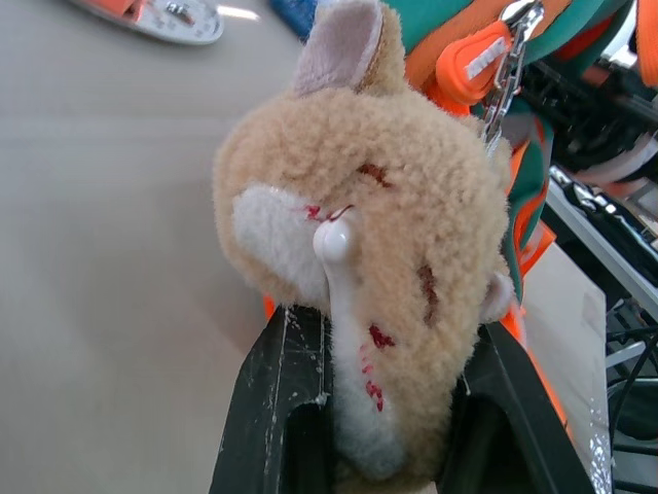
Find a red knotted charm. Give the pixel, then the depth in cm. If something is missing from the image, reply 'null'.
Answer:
null
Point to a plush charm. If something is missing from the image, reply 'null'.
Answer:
<355, 241>
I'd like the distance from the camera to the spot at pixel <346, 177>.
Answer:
6.5 cm
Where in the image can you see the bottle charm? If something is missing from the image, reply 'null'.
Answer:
null
